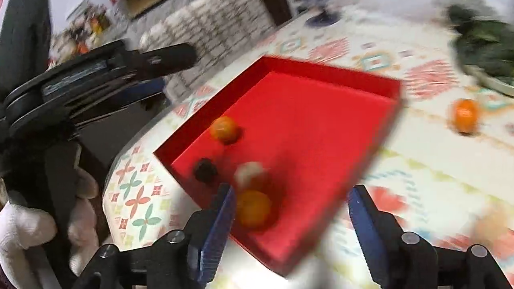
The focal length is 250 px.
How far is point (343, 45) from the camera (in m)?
0.416
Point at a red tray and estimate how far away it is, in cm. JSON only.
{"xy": [313, 121], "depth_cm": 29.7}
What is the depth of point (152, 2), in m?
1.008
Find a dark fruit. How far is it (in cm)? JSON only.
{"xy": [206, 173], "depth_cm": 26.7}
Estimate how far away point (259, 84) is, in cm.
39.1
